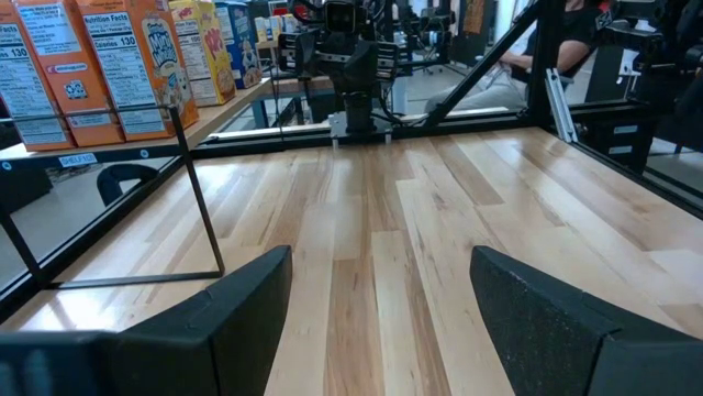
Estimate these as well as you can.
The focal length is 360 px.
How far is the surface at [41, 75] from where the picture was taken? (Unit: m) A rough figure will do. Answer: 0.30 m
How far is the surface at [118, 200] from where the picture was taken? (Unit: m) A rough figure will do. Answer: 0.55 m
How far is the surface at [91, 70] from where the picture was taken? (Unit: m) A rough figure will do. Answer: 0.29 m
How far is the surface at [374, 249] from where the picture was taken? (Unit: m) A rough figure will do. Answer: 0.40 m
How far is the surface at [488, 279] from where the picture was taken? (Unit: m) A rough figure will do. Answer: 0.09 m
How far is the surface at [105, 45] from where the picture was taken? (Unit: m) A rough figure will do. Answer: 0.29 m
